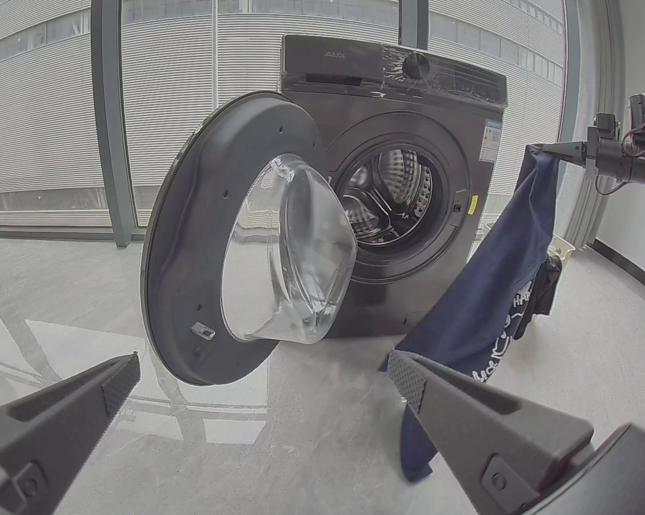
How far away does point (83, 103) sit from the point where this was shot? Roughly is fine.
Approximately 0.82 meters.
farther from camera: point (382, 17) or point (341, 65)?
Point (382, 17).
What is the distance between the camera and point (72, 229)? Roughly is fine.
Approximately 1.11 meters.
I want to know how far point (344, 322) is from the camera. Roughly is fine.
Approximately 0.84 meters.
